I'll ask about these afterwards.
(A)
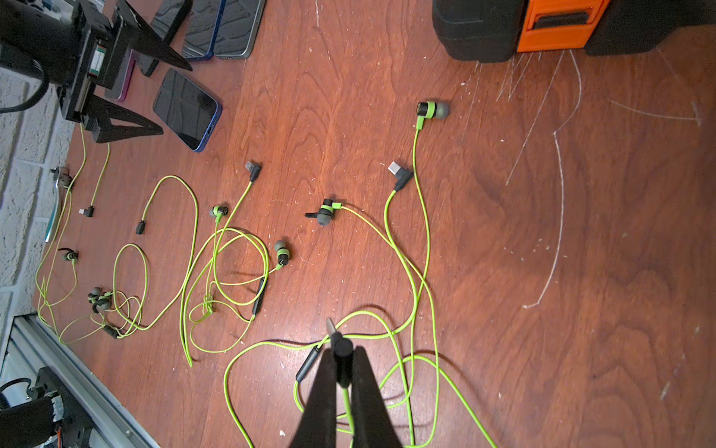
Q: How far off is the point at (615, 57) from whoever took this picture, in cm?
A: about 16.0 centimeters
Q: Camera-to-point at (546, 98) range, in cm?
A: about 17.4 centimeters
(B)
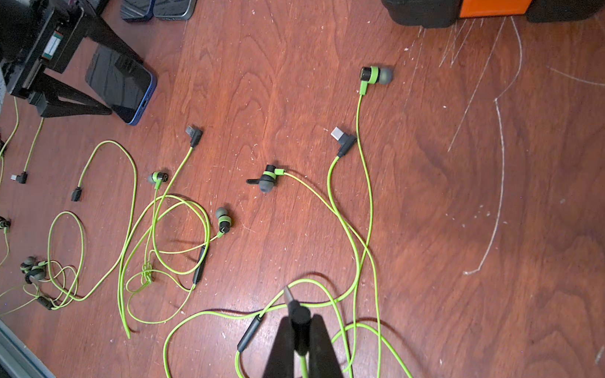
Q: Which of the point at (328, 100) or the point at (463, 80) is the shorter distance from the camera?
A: the point at (463, 80)
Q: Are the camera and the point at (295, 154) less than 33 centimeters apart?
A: yes
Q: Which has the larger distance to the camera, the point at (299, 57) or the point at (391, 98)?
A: the point at (299, 57)
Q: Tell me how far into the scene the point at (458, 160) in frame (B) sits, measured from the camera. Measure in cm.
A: about 17.3 centimeters
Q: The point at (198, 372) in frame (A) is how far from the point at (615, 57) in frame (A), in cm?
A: about 44.9 centimeters
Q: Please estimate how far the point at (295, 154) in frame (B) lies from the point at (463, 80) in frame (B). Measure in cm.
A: about 13.7 centimeters
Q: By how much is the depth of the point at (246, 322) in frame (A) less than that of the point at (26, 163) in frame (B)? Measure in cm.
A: 17.1 centimeters
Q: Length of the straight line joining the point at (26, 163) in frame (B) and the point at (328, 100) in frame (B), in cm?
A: about 55.3 centimeters
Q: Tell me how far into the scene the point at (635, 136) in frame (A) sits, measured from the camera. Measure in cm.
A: about 15.2 centimeters
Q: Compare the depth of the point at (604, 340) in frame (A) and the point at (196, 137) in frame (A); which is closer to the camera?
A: the point at (604, 340) in frame (A)
